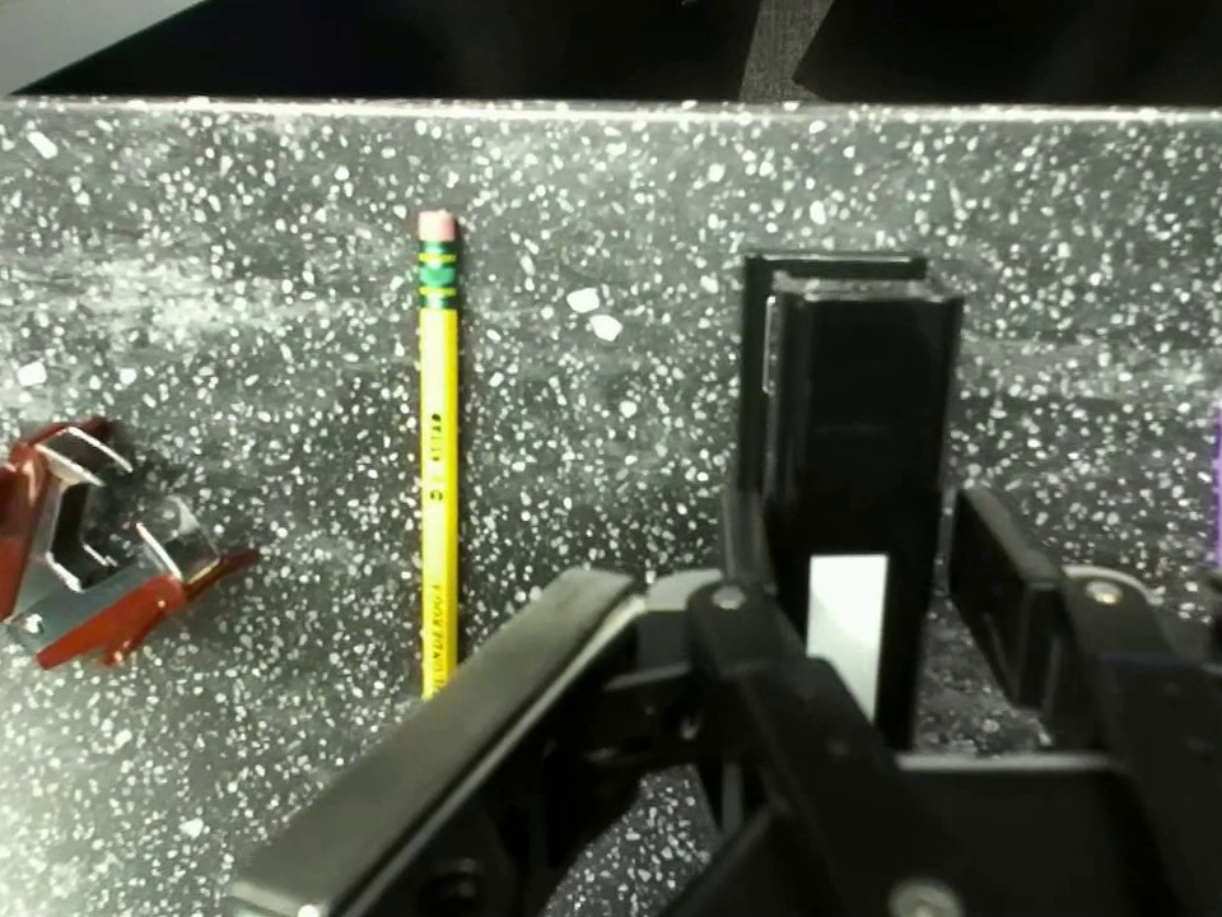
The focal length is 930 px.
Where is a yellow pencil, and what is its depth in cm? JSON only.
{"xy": [438, 227], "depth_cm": 19.2}
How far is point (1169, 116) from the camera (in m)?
0.190
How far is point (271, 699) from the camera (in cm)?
21.9
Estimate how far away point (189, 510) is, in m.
0.208
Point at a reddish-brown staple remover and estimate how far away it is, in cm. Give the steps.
Pixel: (77, 600)
Endpoints: (17, 443), (152, 627)
Span in the image = √((152 − 17)² + (627 − 443)²) = 228 px
True span ≈ 4.4 cm
Depth = focal length × true span ÷ span in the image = 930 × 4.4 ÷ 228 = 17.9 cm
